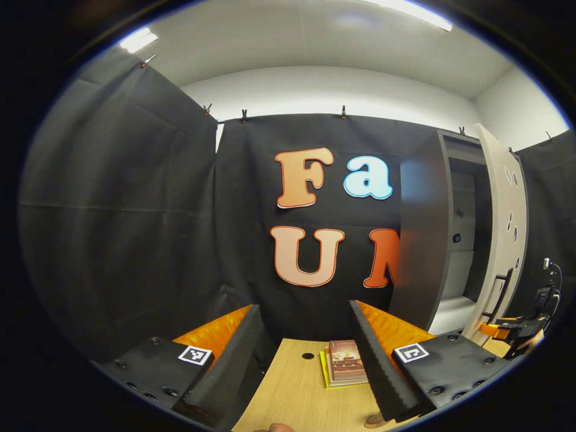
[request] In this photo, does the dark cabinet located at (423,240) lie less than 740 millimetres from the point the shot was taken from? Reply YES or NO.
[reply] YES
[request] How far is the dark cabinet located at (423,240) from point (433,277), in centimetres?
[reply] 13.5 centimetres
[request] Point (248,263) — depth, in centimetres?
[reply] 92.0 centimetres
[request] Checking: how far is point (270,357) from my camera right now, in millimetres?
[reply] 913 millimetres
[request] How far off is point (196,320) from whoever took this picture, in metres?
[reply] 0.645 metres
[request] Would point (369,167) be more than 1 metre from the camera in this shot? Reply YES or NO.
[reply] NO
